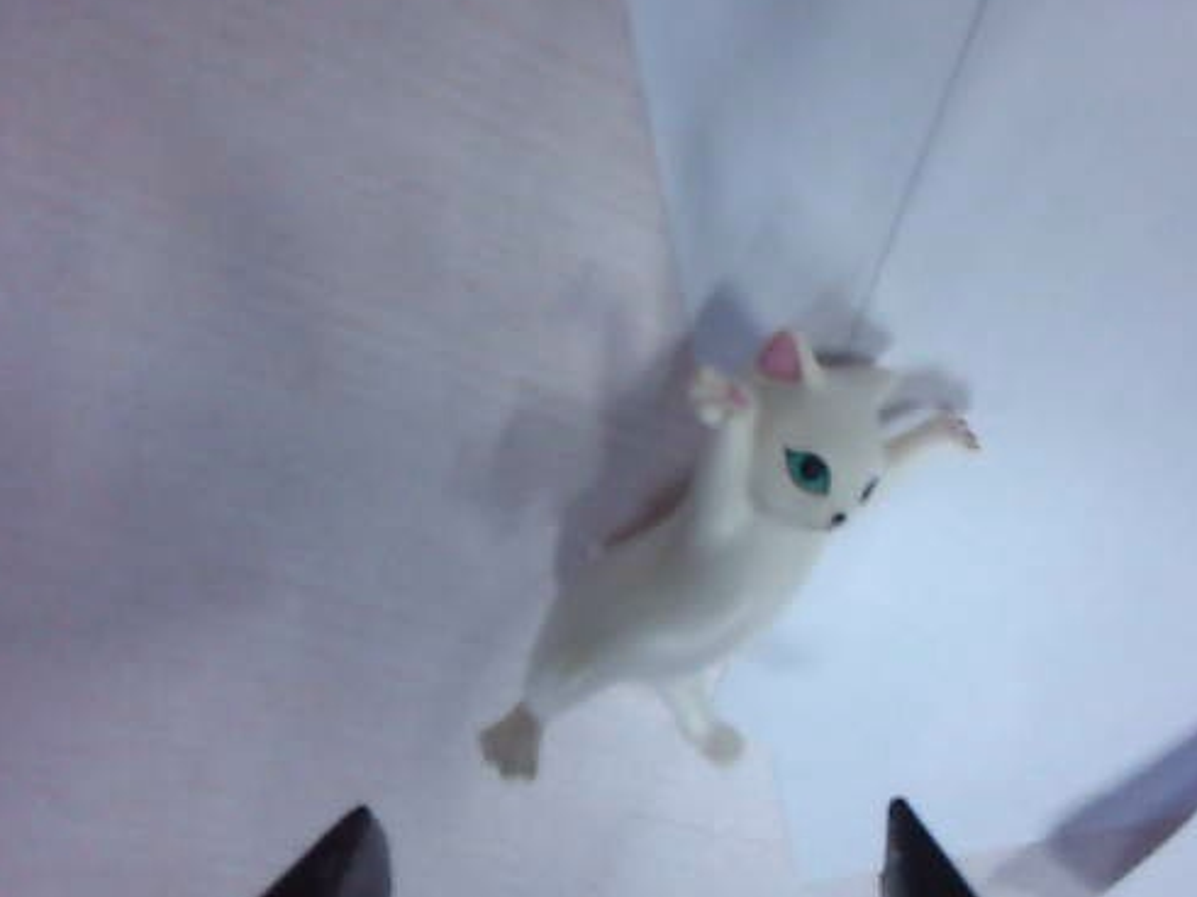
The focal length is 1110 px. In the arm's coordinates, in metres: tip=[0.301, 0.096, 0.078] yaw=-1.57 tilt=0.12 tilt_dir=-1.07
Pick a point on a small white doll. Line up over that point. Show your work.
Small white doll: pixel (654, 615)
Spot straight below the gripper: (644, 599)
Error right in the picture ≈ 0.001 m
Error up in the picture ≈ -0.001 m
Picture right, in the arm's axes = (cos(yaw), sin(yaw)) = (cos(-1.57), sin(-1.57)) = (0.001, -1.000)
Picture up, in the arm's axes = (-sin(yaw), cos(yaw)) = (1.000, 0.001)
Move = error right × picture right + error up × picture up = 0.001 × (0.001, -1.000) + (-0.001) × (1.000, 0.001) = (-0.001, -0.001) m
Goal = tip + move = (0.301, 0.096) + (-0.001, -0.001) = (0.300, 0.095) m
Distance to move = √((-0.001)² + (-0.001)²) = 0.001 m
Lined up to begin with (within 0.02 m)? 0.001 < 0.02, so yes
